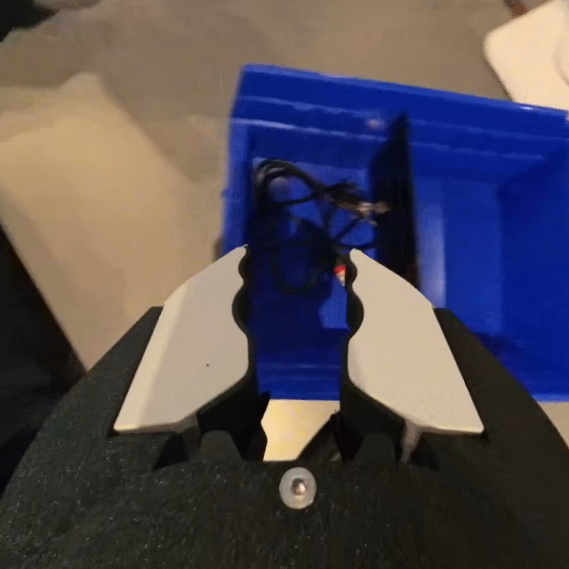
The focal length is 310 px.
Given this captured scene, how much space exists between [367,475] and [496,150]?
12.19 inches

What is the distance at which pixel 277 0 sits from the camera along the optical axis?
314 millimetres

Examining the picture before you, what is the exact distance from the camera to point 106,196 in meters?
0.28

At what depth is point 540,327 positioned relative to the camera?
264 millimetres

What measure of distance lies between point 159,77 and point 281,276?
227 millimetres

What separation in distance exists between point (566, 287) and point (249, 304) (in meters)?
0.28

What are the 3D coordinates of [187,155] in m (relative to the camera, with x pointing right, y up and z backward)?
(-0.091, 0.124, -0.295)

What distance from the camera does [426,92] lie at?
0.21 metres

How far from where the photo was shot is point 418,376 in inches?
2.76

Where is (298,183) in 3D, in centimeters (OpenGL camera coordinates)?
(1.5, 9.9, -29.6)

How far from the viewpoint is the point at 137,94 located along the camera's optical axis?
294mm

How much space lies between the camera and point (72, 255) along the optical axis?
279 mm

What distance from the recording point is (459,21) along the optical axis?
33.0cm

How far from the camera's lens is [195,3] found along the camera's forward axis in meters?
0.31

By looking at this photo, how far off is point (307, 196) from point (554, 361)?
260 millimetres

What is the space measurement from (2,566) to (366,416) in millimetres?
63

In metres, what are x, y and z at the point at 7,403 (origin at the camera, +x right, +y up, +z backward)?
(-0.205, -0.088, -0.242)
